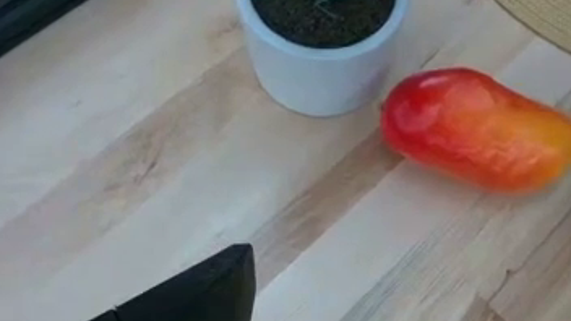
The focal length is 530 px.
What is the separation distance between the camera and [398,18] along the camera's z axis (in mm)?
283

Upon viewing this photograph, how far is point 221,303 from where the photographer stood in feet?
0.296

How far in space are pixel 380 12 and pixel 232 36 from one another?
0.386 ft

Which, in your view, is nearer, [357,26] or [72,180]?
[357,26]

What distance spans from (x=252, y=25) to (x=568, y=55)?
22.9 centimetres

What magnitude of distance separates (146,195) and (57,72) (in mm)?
104

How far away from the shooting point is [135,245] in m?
0.325

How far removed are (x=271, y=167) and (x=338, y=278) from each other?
0.264 feet

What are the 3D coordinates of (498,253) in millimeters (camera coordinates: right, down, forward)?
(132, 58, 309)

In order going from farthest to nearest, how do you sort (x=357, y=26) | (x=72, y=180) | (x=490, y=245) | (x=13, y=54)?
(x=13, y=54) > (x=72, y=180) > (x=490, y=245) > (x=357, y=26)

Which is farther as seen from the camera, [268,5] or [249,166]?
[249,166]

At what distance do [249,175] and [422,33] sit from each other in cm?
15.7

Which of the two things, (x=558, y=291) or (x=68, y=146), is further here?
(x=68, y=146)

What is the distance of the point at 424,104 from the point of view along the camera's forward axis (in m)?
0.287

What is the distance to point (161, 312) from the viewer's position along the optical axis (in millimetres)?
77

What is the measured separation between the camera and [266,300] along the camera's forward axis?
12.18 inches

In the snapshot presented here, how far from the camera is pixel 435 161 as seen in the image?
294mm

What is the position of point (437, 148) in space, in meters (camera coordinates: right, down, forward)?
(0.086, -0.007, 0.287)

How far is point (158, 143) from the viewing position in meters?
0.346

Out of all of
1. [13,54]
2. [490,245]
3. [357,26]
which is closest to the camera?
[357,26]

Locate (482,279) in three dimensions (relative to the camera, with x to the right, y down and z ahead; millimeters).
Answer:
(120, 73, 304)

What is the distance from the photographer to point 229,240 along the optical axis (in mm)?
322

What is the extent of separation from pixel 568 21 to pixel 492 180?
15.9 cm
